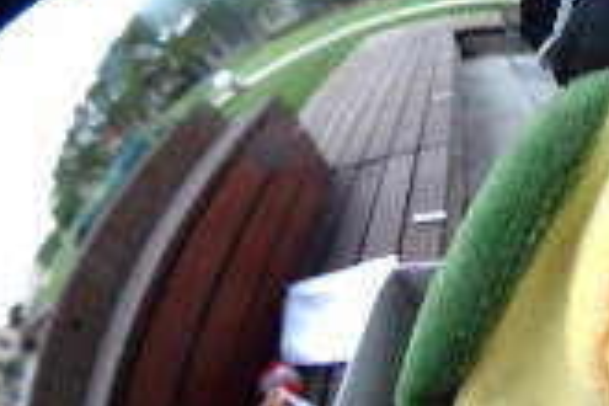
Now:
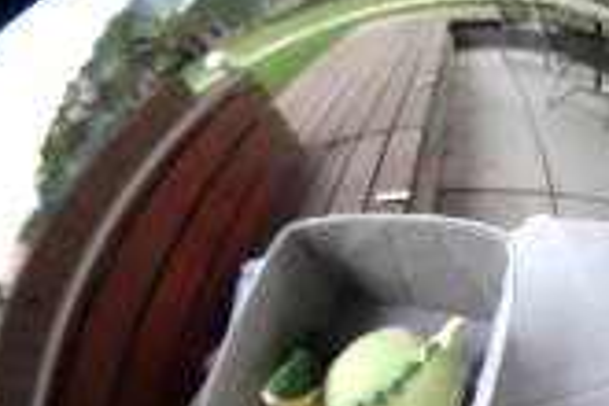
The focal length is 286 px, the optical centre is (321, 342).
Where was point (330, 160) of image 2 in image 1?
[362, 181]
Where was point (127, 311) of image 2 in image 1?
[181, 337]
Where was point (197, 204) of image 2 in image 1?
[241, 230]
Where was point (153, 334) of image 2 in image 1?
[207, 358]
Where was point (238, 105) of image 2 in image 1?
[271, 127]
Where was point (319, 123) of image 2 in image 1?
[344, 143]
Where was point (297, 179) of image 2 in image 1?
[330, 200]
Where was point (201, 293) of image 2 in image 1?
[250, 316]
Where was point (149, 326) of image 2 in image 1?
[203, 351]
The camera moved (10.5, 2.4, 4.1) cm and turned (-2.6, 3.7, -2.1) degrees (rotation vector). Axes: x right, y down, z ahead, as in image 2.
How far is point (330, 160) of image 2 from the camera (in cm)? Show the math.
Match in image 1: (362, 181)
Lens distortion: too large to triangulate
Depth ≈ 121.6 cm
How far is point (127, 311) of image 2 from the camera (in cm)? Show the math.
Match in image 1: (181, 337)
Lens distortion: too large to triangulate
Depth ≈ 77.0 cm
